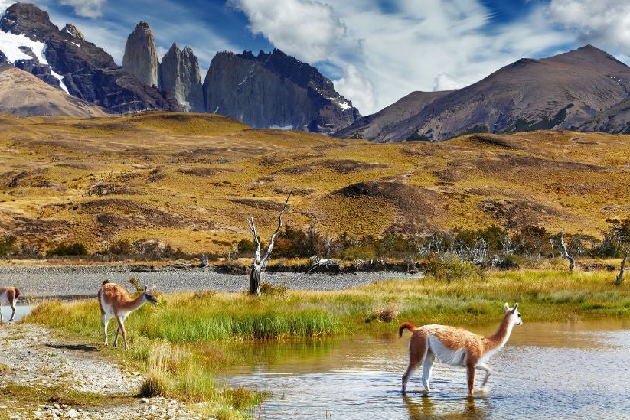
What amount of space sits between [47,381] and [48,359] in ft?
8.12

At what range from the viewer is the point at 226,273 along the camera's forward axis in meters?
52.5

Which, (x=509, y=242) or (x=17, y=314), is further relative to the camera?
(x=509, y=242)

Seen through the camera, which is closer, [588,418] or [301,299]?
[588,418]

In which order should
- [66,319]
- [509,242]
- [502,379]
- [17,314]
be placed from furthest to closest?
[509,242] → [17,314] → [66,319] → [502,379]

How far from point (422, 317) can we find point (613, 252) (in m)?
48.7

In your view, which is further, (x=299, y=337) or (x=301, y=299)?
(x=301, y=299)

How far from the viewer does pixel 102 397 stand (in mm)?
10842

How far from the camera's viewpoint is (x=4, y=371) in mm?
12306

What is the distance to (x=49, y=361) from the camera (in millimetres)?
13746

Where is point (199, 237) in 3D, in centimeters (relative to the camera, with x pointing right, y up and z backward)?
(-1378, -329, -7633)

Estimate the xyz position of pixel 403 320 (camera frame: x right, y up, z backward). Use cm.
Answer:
(346, -433, -2525)

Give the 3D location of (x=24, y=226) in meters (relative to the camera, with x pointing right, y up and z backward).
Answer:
(-34.17, -2.00, -74.86)

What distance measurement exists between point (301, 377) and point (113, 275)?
121ft

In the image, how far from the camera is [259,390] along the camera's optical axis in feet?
42.9

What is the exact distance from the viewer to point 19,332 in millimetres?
18462

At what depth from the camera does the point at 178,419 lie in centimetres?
942

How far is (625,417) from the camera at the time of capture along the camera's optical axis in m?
11.1

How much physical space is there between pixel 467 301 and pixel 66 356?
1965cm

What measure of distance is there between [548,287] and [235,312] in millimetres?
18705

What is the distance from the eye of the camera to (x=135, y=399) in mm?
10733

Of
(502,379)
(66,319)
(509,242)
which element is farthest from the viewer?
(509,242)

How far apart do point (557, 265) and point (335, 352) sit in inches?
1560
